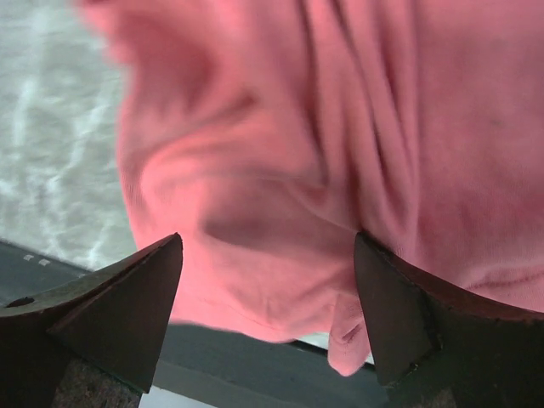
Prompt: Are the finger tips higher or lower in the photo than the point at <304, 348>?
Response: Higher.

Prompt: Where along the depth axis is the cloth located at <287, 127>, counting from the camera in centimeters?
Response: ~12.7 cm.

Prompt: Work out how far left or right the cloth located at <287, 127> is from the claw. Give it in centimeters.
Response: 0.8 cm to the right.

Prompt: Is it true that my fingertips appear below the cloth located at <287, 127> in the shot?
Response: Yes.

